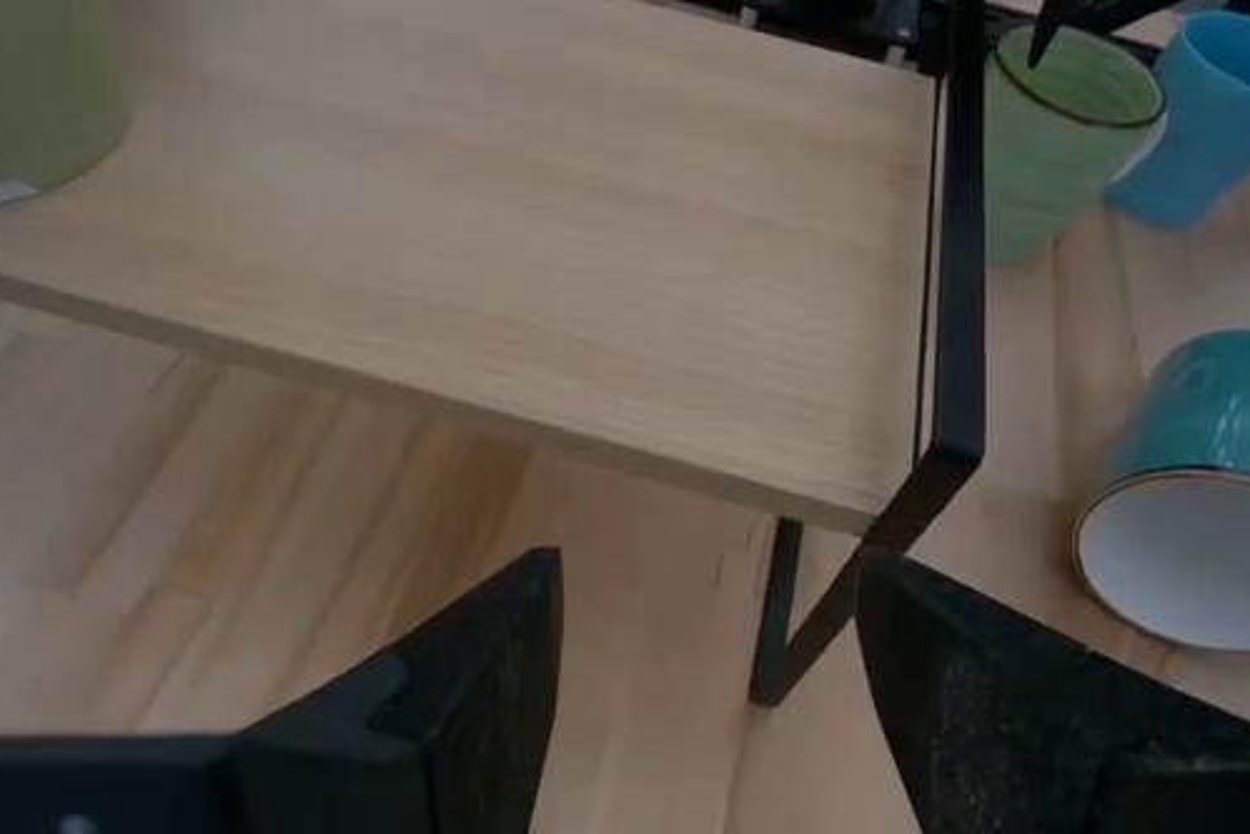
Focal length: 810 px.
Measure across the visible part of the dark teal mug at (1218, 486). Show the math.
True span ≈ 13.9 cm
Opposite edges: (1218, 334), (1218, 649)
Span in the image = 649 - 334 = 315 px
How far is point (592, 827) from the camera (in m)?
0.28
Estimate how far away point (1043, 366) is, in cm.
43.5
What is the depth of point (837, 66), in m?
0.30
